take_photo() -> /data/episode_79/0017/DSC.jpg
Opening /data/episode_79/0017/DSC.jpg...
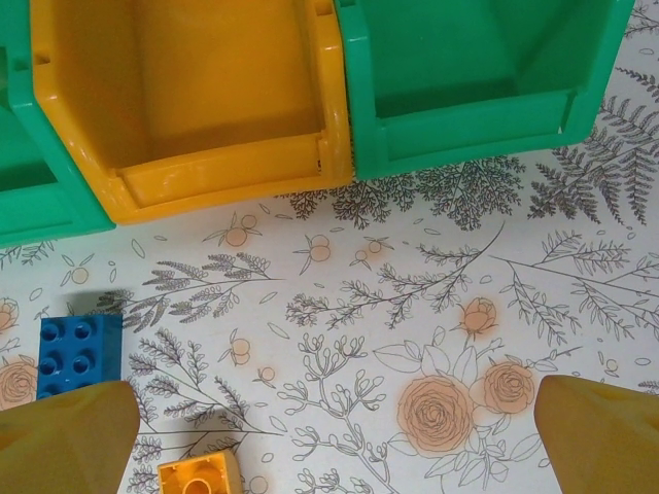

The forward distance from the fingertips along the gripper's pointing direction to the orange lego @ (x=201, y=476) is 55 millimetres.
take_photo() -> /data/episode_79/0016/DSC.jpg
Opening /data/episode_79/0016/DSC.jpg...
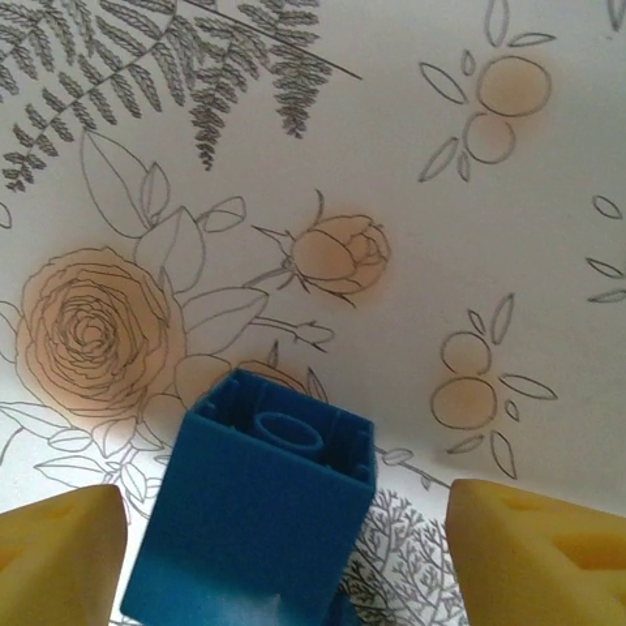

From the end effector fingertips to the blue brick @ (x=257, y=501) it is 17 millimetres.
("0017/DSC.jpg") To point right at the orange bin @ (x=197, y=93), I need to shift 80 millimetres left and 54 millimetres up.
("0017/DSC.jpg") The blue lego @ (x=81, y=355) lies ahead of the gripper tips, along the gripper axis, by 83 millimetres.
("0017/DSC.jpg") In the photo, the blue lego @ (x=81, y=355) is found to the left of the gripper.
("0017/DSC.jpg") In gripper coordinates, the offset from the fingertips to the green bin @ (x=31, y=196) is 140 millimetres left, 15 millimetres up and 108 millimetres forward.
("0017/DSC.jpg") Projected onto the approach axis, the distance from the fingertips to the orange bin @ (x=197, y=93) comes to 183 millimetres.
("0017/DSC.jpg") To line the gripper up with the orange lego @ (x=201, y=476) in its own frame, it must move 105 millimetres down.
